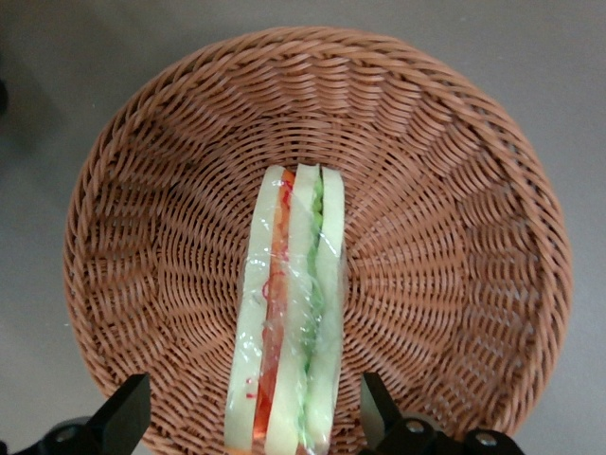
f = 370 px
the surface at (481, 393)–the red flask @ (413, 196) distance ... not visible
basket (x, y) ... (454, 170)
depth to the surface at (345, 195) ... 9.6in
far object the surface at (548, 285) vs the surface at (52, 245) ... the surface at (52, 245)
